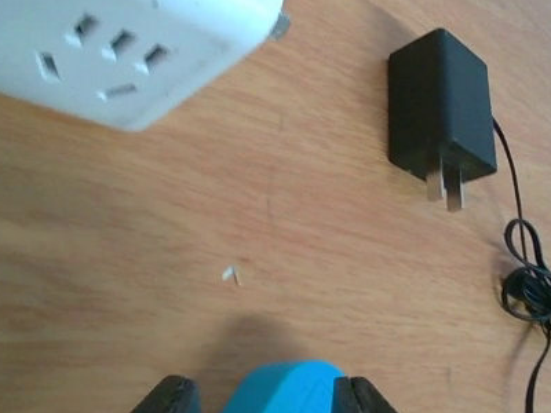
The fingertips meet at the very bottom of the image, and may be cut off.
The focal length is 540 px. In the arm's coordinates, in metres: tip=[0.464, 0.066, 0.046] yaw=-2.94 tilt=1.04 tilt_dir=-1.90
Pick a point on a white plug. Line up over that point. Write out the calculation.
White plug: at (97, 4)
Going straight down, the gripper lands at: (167, 409)
Offset right in the picture ≈ -0.045 m
Offset up in the picture ≈ 0.055 m
Picture right, in the arm's axes = (cos(yaw), sin(yaw)) = (cos(-2.94), sin(-2.94)) = (-0.980, -0.200)
Picture up, in the arm's axes = (-sin(yaw), cos(yaw)) = (0.200, -0.980)
Move = offset right · picture right + offset up · picture up = -0.045 · (-0.980, -0.200) + 0.055 · (0.200, -0.980) = (0.055, -0.045) m
Target = tip + move = (0.464, 0.066) + (0.055, -0.045) = (0.519, 0.021) m
Length of the move = √(0.055² + (-0.045)²) = 0.071 m
Already lined up (within 0.02 m)? 0.071 ≥ 0.02, so no
